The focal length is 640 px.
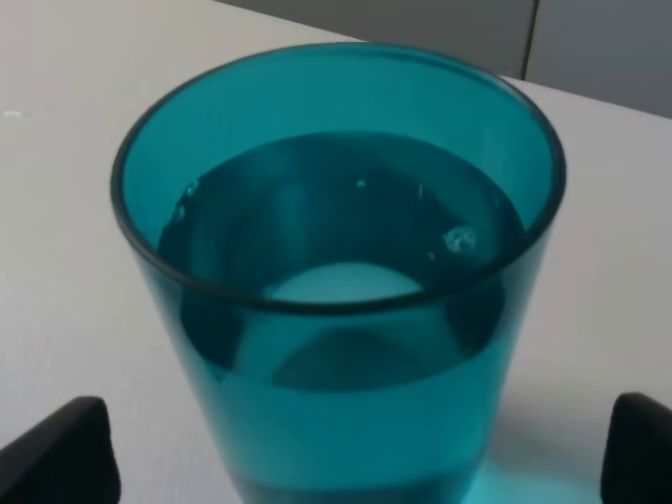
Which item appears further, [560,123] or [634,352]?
[560,123]

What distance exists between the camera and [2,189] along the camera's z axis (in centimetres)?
25.6

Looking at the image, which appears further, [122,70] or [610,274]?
[122,70]

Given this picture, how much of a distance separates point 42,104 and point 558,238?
0.24 metres

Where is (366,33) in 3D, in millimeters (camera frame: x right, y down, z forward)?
(22, -170, 496)

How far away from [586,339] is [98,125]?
0.731ft

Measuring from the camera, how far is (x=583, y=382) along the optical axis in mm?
189

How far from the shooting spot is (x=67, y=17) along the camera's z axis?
1.179ft

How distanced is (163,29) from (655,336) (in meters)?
0.28

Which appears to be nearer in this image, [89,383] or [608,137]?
[89,383]

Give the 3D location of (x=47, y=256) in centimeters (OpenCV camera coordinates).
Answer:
(-10.3, 0.1, 22.9)

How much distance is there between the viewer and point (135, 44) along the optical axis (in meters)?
0.34

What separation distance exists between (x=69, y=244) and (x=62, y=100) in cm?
10.4

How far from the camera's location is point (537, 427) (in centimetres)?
18.0

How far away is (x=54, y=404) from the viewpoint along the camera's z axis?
0.608 ft

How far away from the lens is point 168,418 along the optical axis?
0.18 m

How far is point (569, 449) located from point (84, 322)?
150 millimetres

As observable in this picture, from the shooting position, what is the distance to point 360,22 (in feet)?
1.61

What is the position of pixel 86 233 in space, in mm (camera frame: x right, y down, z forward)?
(-93, -7, 238)

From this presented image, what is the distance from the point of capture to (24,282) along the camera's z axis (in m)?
0.22

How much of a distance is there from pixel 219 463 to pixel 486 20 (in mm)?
374
